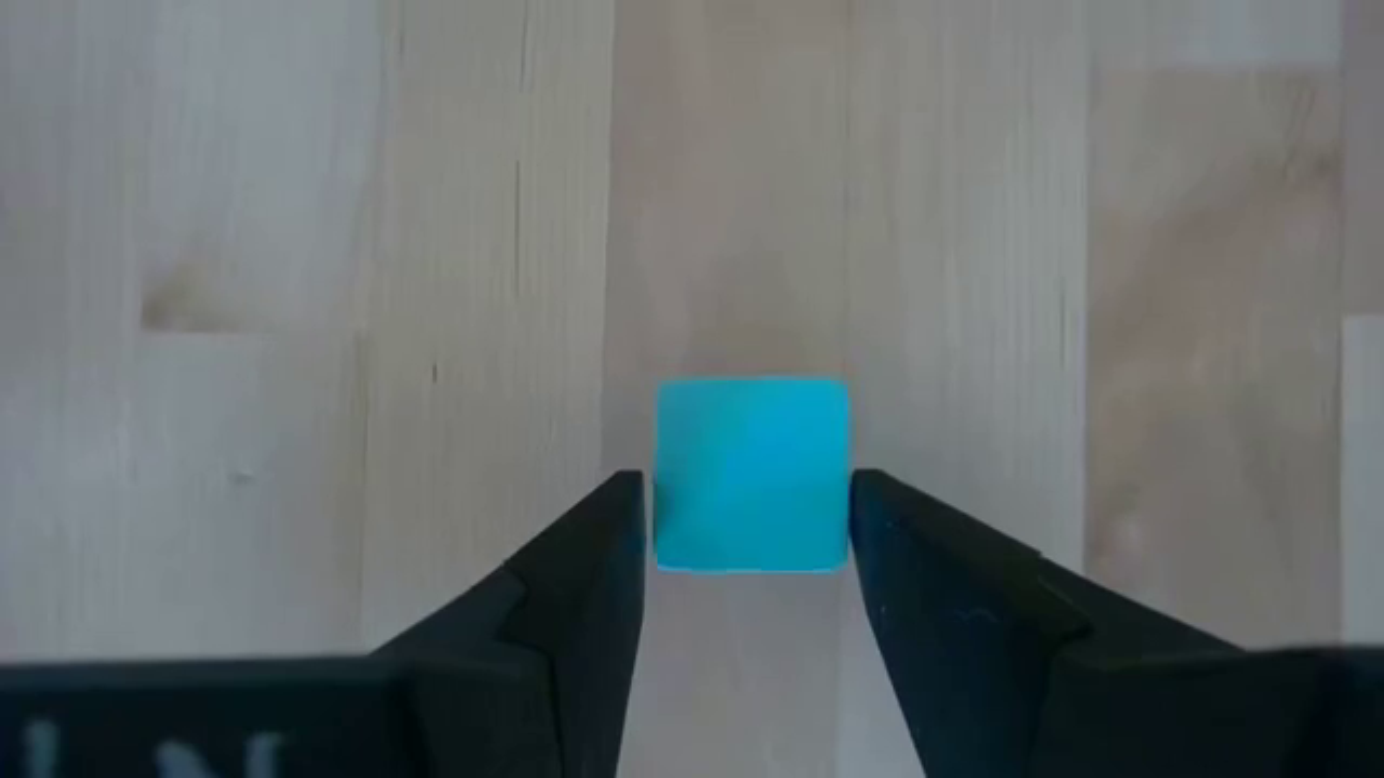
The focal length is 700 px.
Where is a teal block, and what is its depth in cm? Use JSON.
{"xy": [753, 476], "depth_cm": 10.7}
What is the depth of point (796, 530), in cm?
10.6
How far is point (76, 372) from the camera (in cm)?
14.4
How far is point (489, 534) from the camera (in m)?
0.139
